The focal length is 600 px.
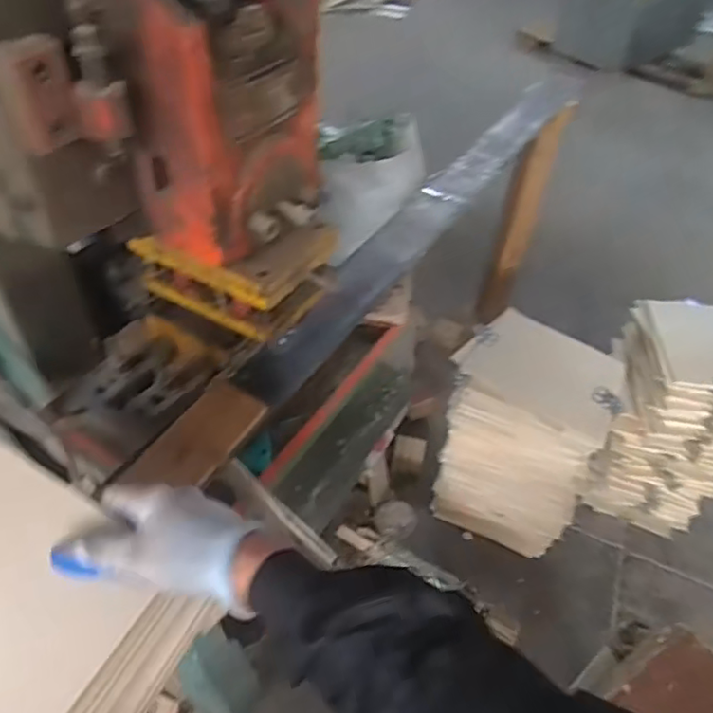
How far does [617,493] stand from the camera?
1719 mm

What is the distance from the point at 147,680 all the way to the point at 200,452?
0.321 meters

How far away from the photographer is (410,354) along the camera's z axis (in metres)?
2.075

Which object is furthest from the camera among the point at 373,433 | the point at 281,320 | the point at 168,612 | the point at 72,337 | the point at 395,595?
the point at 373,433

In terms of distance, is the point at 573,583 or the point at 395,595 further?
the point at 573,583

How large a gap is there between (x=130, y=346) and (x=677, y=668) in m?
0.963

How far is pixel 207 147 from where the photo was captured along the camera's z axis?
610 mm

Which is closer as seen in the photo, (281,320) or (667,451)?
(281,320)

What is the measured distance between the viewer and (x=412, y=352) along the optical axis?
2091 millimetres

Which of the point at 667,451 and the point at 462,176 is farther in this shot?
the point at 667,451

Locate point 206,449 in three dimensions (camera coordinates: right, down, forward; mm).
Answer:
(-185, 115, 741)

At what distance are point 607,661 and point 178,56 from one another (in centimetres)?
116.6

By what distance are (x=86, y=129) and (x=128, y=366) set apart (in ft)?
1.274

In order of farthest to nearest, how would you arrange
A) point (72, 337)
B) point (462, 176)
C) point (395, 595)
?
point (462, 176)
point (72, 337)
point (395, 595)

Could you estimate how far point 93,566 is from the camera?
0.420 meters

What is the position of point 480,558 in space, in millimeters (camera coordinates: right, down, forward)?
(354, 579, 1721)

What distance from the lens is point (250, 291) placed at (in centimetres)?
74.1

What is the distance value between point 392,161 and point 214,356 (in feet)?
3.425

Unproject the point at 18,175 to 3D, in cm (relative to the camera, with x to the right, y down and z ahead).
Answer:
(-32.8, -17.5, 58.4)

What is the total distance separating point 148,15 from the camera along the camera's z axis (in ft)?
1.750

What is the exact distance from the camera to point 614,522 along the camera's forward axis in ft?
5.681

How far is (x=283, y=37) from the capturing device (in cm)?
66.3

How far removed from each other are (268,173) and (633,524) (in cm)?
153.3
